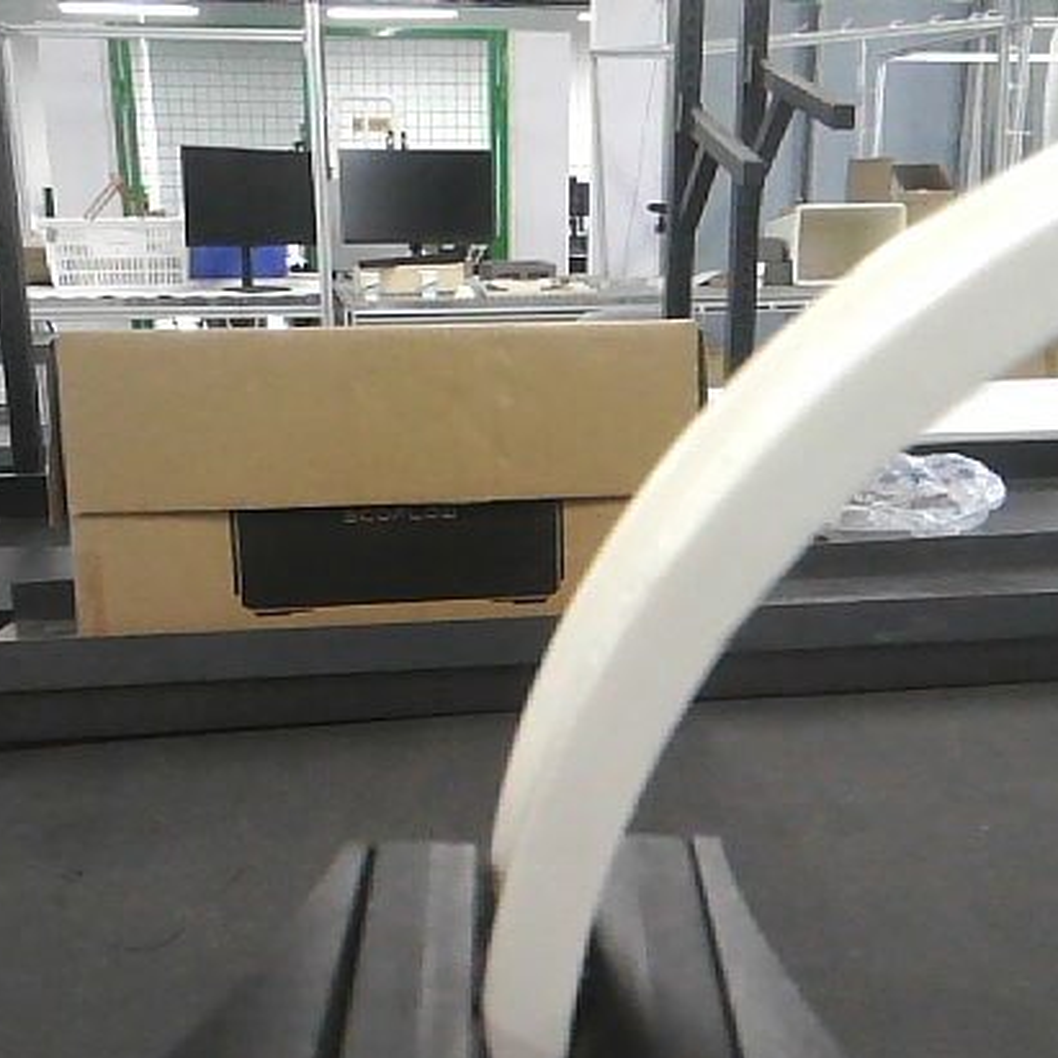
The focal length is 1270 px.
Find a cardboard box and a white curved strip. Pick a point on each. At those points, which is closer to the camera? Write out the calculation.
Cardboard box: pixel (371, 474), depth ≈ 89.5 cm
White curved strip: pixel (1012, 263), depth ≈ 7.6 cm
Comparison: 7.6 < 89.5
Closer to the camera: white curved strip
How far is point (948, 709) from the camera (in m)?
0.939
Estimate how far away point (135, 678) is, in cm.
87.8
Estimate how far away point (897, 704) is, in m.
0.950
